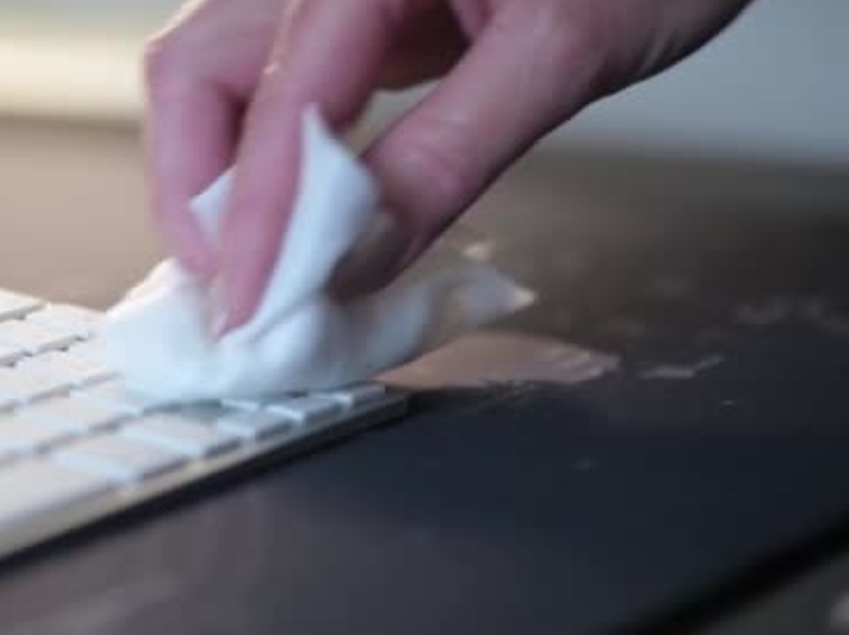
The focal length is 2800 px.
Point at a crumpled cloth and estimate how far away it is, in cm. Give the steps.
Pixel: (300, 297)
Opposite edges: (105, 348), (495, 269)
Span in the image = sqrt((495 - 105)^2 + (348 - 269)^2) = 398 px
True span: about 7.2 cm
Distance = focal length * true span / span in the image = 2800 * 7.2 / 398 = 50.7 cm
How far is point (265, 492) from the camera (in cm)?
48.8
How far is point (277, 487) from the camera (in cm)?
49.1
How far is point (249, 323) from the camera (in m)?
0.51
